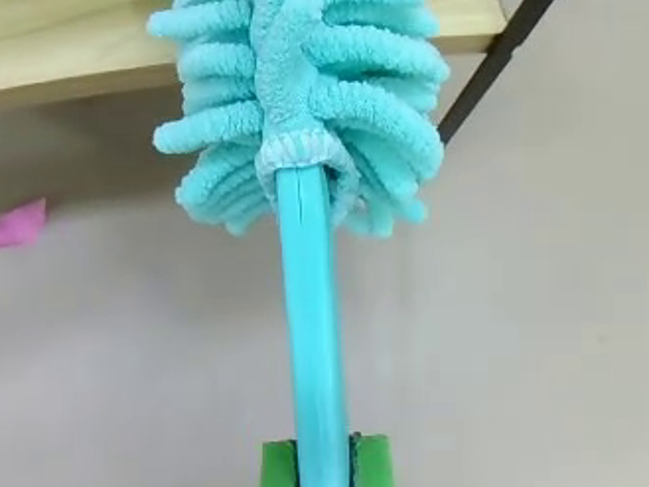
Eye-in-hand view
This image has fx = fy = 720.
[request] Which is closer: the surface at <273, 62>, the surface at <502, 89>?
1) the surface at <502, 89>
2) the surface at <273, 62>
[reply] 2)
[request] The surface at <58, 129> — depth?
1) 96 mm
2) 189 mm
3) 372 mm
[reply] 3)
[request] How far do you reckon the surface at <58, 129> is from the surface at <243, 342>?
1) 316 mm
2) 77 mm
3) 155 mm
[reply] 3)
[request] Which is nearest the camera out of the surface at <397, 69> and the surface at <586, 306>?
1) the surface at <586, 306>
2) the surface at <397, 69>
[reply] 2)
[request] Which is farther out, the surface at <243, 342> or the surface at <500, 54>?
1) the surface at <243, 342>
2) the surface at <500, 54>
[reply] 1)
